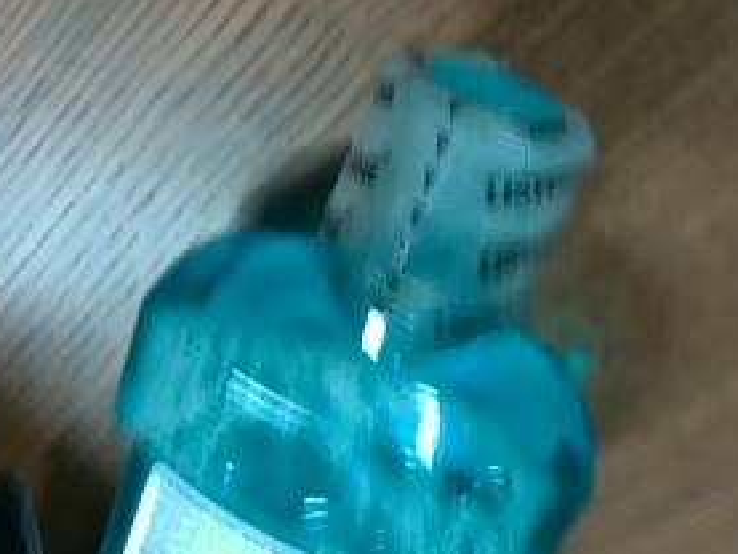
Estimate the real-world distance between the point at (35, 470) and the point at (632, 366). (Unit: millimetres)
My estimate is 131 mm.
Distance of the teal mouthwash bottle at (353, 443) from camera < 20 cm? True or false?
True
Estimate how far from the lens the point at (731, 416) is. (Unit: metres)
Close to 0.153 m.
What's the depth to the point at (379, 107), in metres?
0.113 m from the camera.
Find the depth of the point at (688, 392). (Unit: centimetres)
Its depth is about 15.3 cm.
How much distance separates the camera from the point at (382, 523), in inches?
Estimated at 5.3 in.
